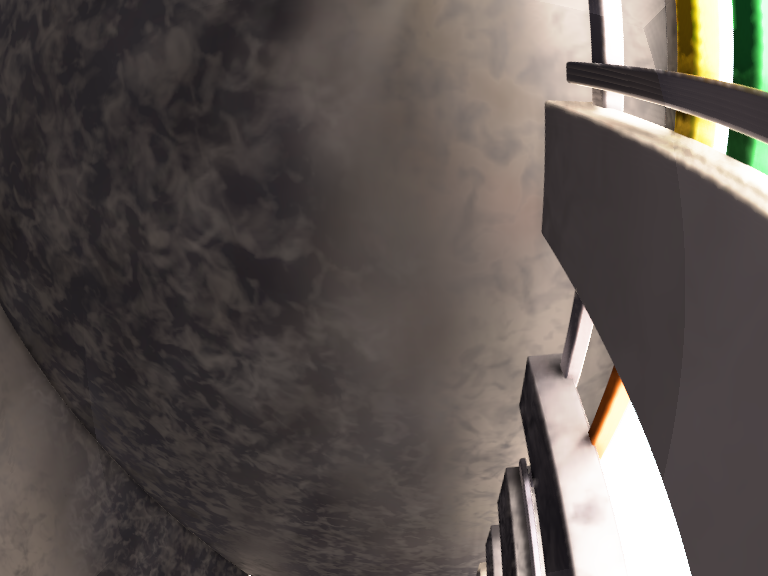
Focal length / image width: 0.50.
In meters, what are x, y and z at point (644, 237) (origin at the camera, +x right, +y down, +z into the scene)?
(0.079, -0.015, 0.097)

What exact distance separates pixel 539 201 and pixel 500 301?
9.0cm

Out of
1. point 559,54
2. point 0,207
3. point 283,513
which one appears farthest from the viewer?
point 283,513

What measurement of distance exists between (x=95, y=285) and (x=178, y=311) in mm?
116

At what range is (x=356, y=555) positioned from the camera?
0.698 meters

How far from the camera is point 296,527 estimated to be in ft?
2.064

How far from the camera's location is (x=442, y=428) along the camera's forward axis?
0.403 metres

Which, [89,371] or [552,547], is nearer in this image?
[552,547]

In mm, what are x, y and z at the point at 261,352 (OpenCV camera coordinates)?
(-121, 64, 362)

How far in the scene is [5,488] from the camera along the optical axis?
1.080 feet

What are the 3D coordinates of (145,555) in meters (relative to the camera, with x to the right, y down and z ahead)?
(-0.539, 0.605, 0.600)

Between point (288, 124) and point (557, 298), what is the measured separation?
24.9 centimetres

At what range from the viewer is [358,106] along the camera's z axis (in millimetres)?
232

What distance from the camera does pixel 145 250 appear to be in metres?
0.308

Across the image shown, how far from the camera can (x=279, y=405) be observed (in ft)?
1.334

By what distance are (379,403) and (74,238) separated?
0.371 meters

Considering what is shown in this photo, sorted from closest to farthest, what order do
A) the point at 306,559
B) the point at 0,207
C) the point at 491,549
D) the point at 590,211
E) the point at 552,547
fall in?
the point at 590,211 < the point at 552,547 < the point at 0,207 < the point at 491,549 < the point at 306,559

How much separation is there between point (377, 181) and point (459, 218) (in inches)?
2.53

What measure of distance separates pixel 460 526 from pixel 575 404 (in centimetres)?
47.3

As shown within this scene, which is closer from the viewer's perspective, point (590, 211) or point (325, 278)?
point (590, 211)

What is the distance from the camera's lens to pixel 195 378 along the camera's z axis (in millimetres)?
399

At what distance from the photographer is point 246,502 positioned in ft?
1.929
